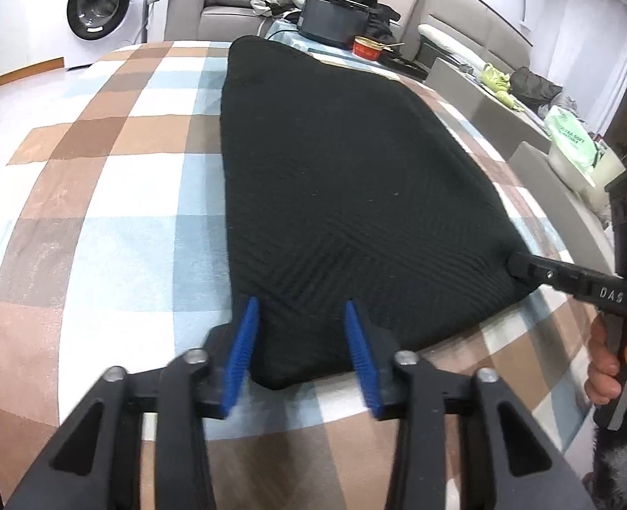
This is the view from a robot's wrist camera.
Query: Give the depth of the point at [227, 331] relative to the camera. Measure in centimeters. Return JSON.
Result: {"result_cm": 9}
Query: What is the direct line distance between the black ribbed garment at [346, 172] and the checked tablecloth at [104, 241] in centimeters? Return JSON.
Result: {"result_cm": 17}
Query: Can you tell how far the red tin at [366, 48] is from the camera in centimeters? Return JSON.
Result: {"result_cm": 83}
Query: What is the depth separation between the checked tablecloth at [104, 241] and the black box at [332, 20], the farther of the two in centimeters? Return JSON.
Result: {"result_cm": 65}
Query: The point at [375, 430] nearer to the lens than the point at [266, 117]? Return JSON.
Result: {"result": true}
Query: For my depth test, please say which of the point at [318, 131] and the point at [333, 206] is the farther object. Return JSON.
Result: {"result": "point at [318, 131]"}
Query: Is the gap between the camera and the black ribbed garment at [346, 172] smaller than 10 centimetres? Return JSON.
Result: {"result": false}
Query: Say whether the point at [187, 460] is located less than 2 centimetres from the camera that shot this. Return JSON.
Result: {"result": false}
